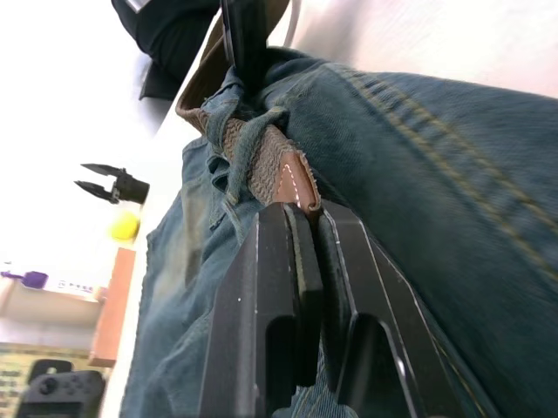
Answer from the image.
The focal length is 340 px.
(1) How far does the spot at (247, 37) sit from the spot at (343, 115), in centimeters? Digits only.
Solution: 11.8
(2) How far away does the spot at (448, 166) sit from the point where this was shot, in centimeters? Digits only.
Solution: 10.3
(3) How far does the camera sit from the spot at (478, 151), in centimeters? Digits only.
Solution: 10.0
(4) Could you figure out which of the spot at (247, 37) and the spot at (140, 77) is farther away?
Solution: spot at (140, 77)
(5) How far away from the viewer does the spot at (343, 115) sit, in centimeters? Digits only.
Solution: 14.1
